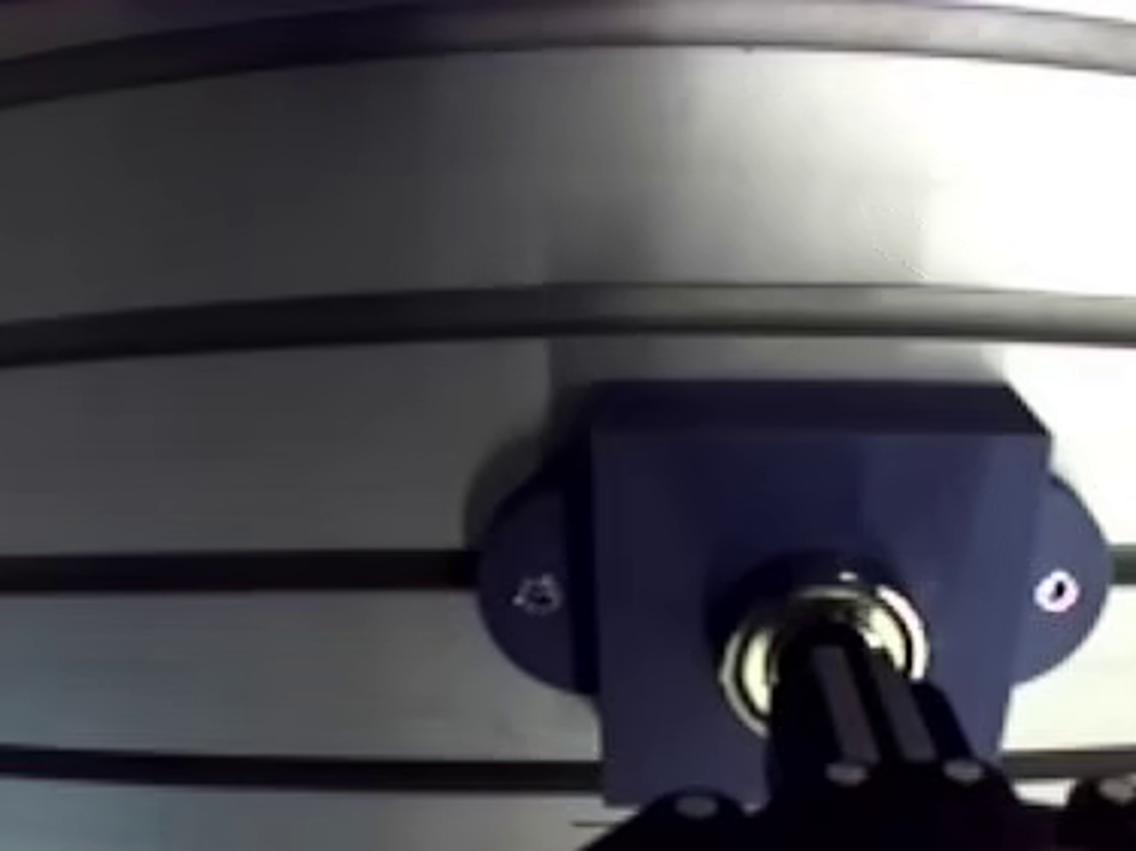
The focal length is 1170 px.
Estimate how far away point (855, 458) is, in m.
0.182
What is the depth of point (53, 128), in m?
0.176
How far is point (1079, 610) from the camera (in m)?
0.211
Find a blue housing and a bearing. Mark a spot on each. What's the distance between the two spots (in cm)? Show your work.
Blue housing: at (701, 501), depth ≈ 18.5 cm
Bearing: at (822, 601), depth ≈ 18.5 cm
Difference across the image ≈ 2.5 cm
Depth difference = 18.5 - 18.5 = 0.0 cm
Straight-line distance = √(difference across the image² + depth difference²) = √(2.5² + 0.0²) = 2.5 cm
